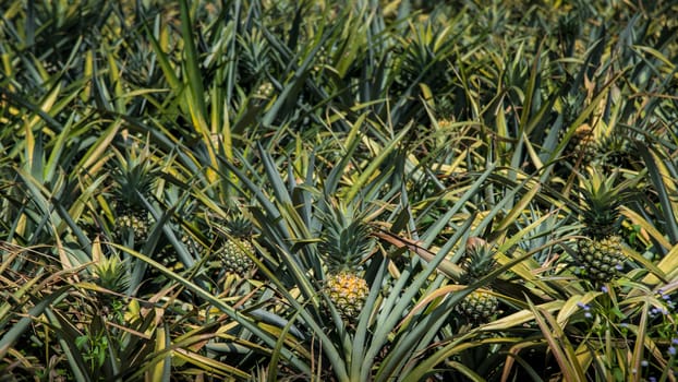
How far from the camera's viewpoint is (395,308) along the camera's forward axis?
2223 mm

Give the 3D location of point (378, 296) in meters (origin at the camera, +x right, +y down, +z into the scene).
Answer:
(0.12, 0.31, 2.35)

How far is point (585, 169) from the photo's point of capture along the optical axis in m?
3.44

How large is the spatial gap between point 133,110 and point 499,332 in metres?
2.15

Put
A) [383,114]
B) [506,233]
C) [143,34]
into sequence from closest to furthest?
1. [506,233]
2. [383,114]
3. [143,34]

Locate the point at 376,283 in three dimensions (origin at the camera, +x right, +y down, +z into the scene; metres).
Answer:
(0.11, 0.26, 2.27)

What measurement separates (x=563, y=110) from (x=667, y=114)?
68 centimetres

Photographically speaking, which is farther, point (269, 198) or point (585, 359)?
point (269, 198)

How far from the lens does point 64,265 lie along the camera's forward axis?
2.54 m

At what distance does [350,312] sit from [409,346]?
0.61 feet

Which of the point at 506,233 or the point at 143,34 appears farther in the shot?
the point at 143,34

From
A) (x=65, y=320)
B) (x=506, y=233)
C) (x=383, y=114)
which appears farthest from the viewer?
(x=383, y=114)

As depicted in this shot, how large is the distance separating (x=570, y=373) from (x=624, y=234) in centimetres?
107

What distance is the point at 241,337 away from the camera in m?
2.44

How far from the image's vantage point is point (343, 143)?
3.45m

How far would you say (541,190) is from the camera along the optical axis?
9.93 feet

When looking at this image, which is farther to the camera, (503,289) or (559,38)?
(559,38)

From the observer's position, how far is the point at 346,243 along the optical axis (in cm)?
225

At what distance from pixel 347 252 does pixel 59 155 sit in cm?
142

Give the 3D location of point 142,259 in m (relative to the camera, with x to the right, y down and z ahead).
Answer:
(-0.57, 0.20, 2.34)

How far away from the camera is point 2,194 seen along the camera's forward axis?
105 inches

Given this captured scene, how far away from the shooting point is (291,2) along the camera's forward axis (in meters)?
5.37

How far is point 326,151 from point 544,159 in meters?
0.94
